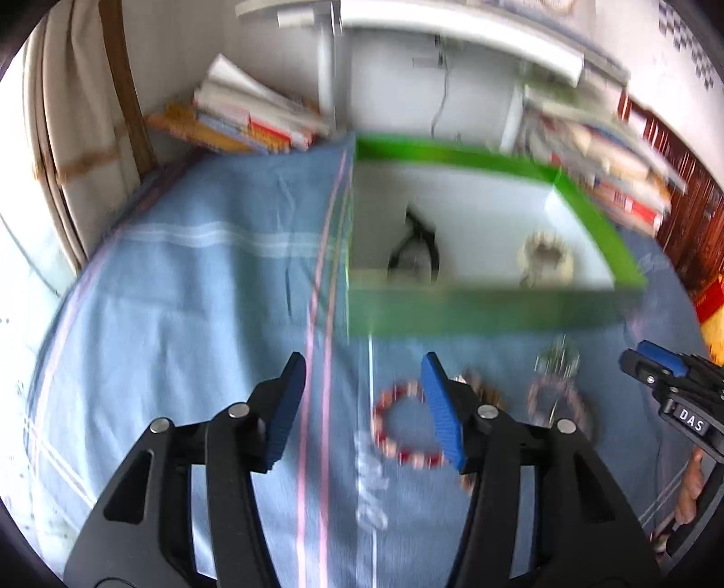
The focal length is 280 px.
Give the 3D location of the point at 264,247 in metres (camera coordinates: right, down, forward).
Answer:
(-0.099, -0.041, 0.269)

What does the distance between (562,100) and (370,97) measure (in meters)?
0.354

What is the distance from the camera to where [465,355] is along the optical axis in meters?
0.203

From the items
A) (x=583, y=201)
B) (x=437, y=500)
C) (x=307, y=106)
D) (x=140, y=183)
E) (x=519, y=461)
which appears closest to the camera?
(x=519, y=461)

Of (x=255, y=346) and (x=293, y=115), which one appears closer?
(x=255, y=346)

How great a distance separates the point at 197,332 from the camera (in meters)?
0.208

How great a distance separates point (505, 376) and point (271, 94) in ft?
1.456

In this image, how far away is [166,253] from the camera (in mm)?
264

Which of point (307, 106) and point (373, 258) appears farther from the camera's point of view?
point (307, 106)

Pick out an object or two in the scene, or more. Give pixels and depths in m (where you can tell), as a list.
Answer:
- silvery trinket (558, 359): 0.192 m
- white floor (483, 253): 0.268 m
- red-and-pink beaded bracelet (402, 425)

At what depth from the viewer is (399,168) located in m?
0.299

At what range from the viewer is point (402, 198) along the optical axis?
1.049ft

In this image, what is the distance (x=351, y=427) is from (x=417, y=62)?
0.564 m

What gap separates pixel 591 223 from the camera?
23.6cm

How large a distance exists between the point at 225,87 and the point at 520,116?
49.3 cm

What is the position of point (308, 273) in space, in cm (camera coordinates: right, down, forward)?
(-4.8, -1.2, 24.8)

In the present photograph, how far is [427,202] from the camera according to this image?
31.7 cm

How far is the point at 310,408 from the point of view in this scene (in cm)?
17.7
